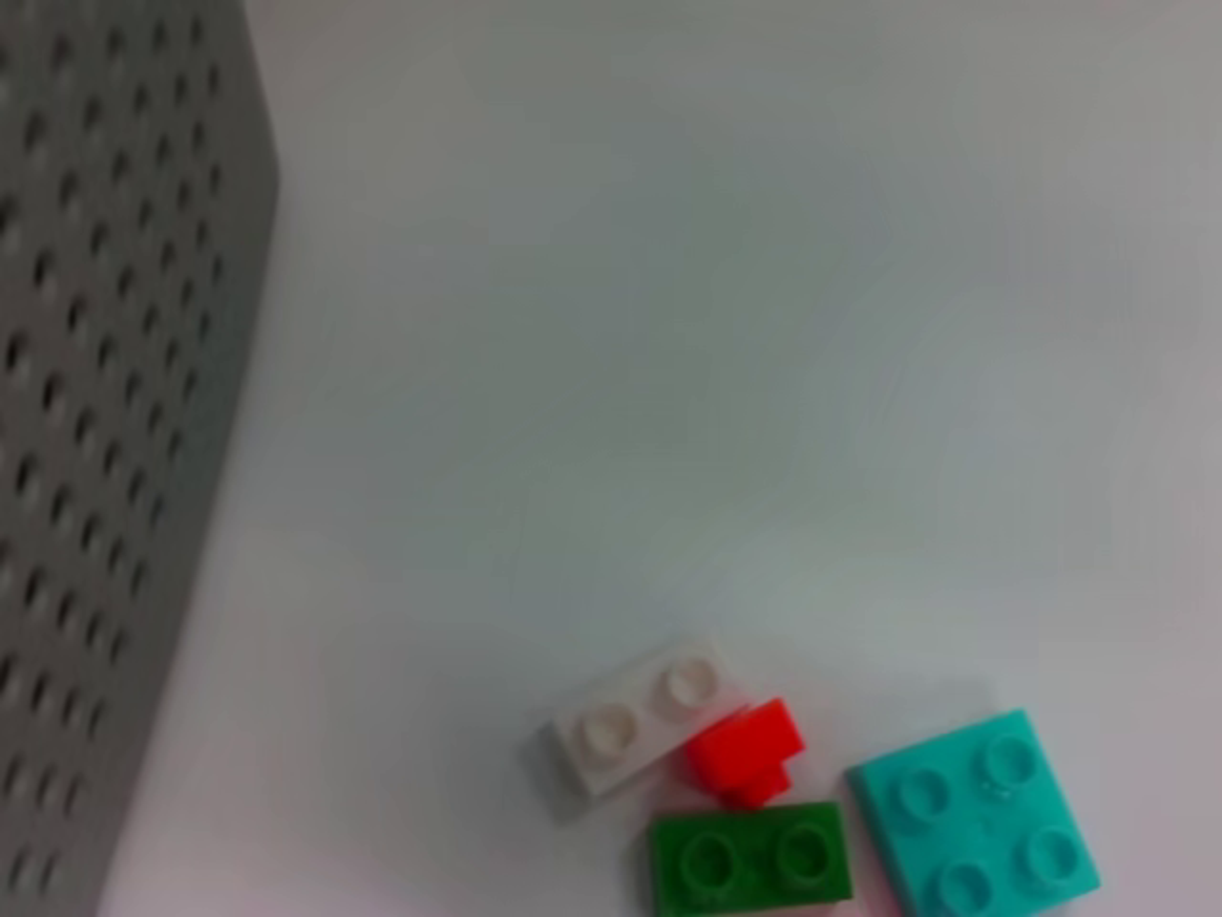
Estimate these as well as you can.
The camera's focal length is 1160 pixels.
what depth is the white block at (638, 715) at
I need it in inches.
Approximately 7.5 in.
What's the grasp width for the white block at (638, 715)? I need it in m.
That'd be about 0.015 m.
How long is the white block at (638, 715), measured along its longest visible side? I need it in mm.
I make the white block at (638, 715) about 30 mm.
